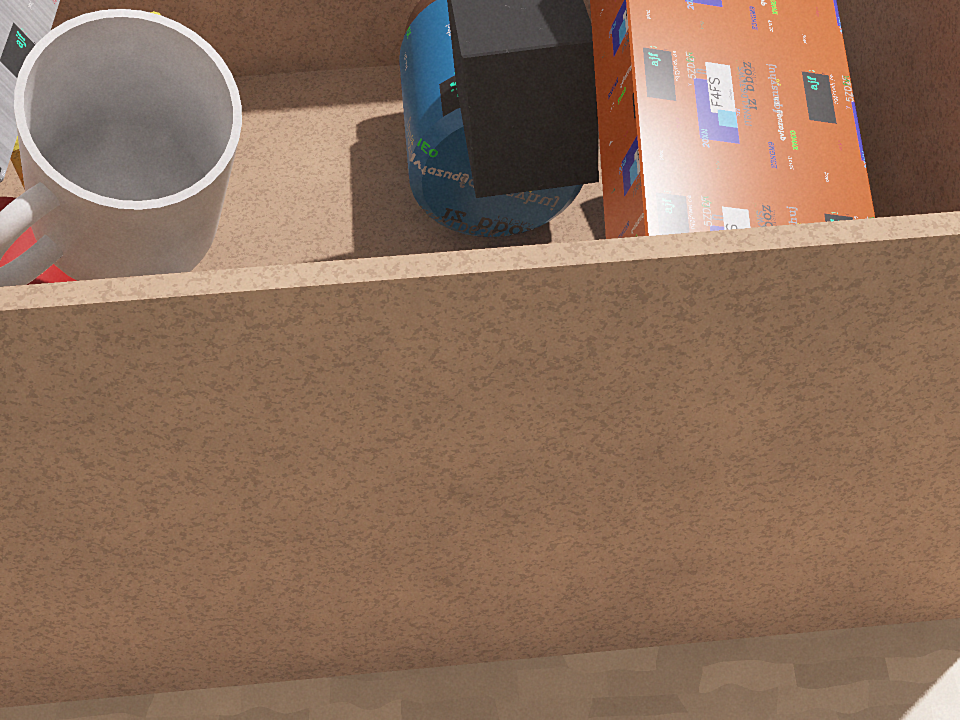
From the lens, point column 828, row 626 is about 19.6 in away.
Point column 174, row 91 is at a depth of 18.6 in.
Of the box at pixel column 526, row 93 and point column 923, row 238, the one farther from the camera is the box at pixel column 526, row 93.
Looking through the camera, point column 589, row 177 is about 20.6 in away.
The scene depth at point column 958, row 233 is 13.1 in.
The depth of point column 907, row 190 is 21.3 in.
Point column 685, row 239 lies at roughly 13.2 in from the camera.
The distance separating point column 828, row 626 and the box at pixel column 526, row 93 is roughly 9.6 in.
